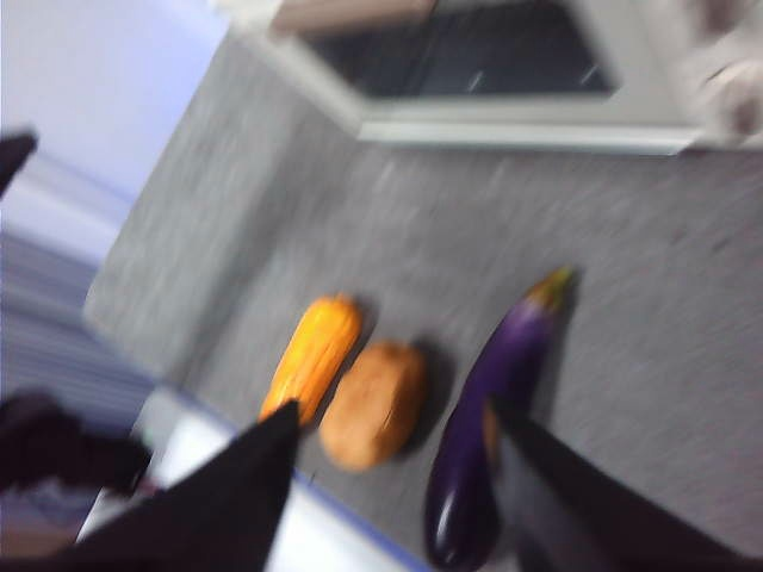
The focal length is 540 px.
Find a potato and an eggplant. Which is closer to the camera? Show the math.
Potato: at (372, 414), depth: about 35.0 cm
Eggplant: at (461, 518), depth: about 29.8 cm
Compare the depths: 29.8 < 35.0
Closer: eggplant
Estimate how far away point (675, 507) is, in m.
0.277
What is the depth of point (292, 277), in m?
0.530
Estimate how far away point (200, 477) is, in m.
0.084
